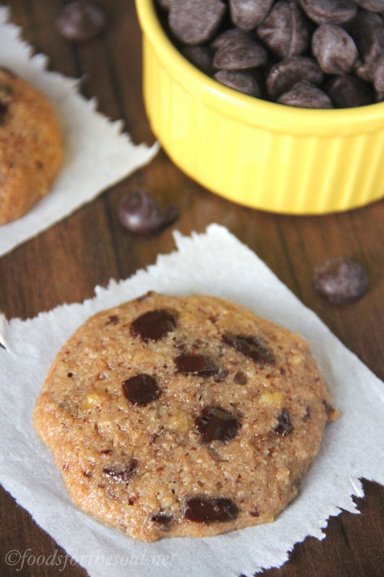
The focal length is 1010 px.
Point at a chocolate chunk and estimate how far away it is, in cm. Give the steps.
Pixel: (144, 213)
Endpoints: (117, 207), (176, 219)
Size in pixels = √((176 − 117)² + (219 − 207)²) = 60 px
Physical size ≈ 1.5 cm
Depth = focal length × physical size ÷ size in pixels = 1010 × 1.5 ÷ 60 = 25.2 cm
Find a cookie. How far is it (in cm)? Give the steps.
Pixel: (184, 416)
Endpoints: (34, 414), (336, 414)
Size in pixels = 336 − 34 = 302 px
Physical size ≈ 6.4 cm
Depth = focal length × physical size ÷ size in pixels = 1010 × 6.4 ÷ 302 = 21.4 cm
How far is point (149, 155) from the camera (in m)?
0.269
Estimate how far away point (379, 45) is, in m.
0.231
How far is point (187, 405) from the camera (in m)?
0.214
